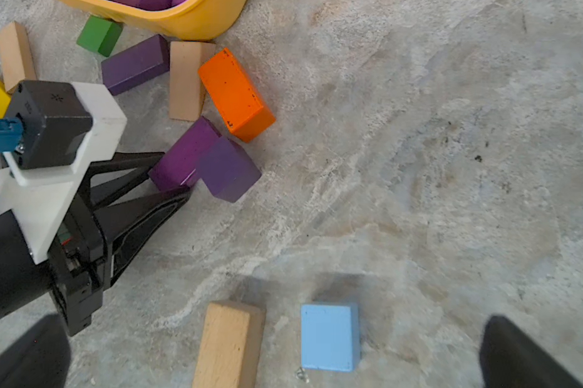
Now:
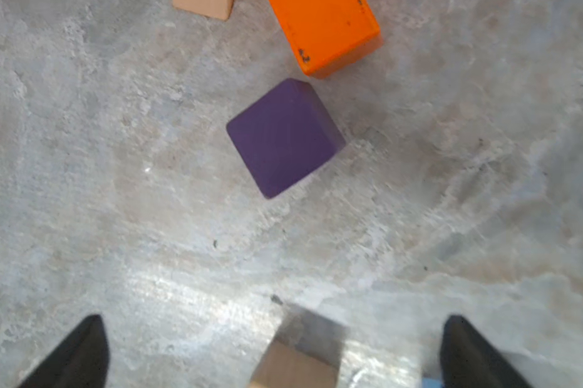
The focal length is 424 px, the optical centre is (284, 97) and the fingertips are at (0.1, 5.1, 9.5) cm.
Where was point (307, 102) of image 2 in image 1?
[238, 152]
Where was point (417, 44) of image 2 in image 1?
[292, 117]
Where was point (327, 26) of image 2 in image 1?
[240, 108]
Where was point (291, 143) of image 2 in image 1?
[231, 176]
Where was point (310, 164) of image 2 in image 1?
[243, 187]
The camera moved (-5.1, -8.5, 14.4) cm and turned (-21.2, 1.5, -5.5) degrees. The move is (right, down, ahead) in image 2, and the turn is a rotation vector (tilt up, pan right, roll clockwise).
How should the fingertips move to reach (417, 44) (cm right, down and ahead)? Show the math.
Match in image 1: (292, 117)
Lens distortion: small
Without the rotation = (292, 117) rotated by (21.2, -1.5, 5.5) degrees = (287, -44)
Shift in x = 287 - 417 = -130 px
Pixels from centre = 287 - 284 = 3 px
Depth = (focal length * move right - pixels from centre * move ahead) / shift = (424 * (-5.1) - 3 * 14.4) / (-130) = (-2162.4 - 43.2) / (-130) = -2205.6 / (-130) = 17.0 cm
Right of the camera ~ 5.4 cm
Down from the camera ~ -2.0 cm
From the fingertips = (right, down, depth) - fingertips = (5.4, -2.0, 17.0) - (0.1, 5.1, 9.5) = (5.3, -7.1, 7.5) cm
Would closing now pinch that exact spot? no
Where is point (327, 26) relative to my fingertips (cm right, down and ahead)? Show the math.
Match in image 1: (240, 108)
Lens distortion: small
Without the rotation = (240, 108) rotated by (21.2, -1.5, 5.5) degrees = (232, -60)
Shift in x = 232 - 327 = -95 px
Pixels from centre = 232 - 284 = -52 px
Depth = (focal length * move right - pixels from centre * move ahead) / shift = (424 * (-5.1) - (-52) * 14.4) / (-95) = (-2162.4 - (-748.8)) / (-95) = -1413.6 / (-95) = 14.9 cm
Right of the camera ~ 1.5 cm
Down from the camera ~ -2.3 cm
From the fingertips = (right, down, depth) - fingertips = (1.5, -2.3, 14.9) - (0.1, 5.1, 9.5) = (1.4, -7.4, 5.4) cm
Would closing now pinch that exact spot? no
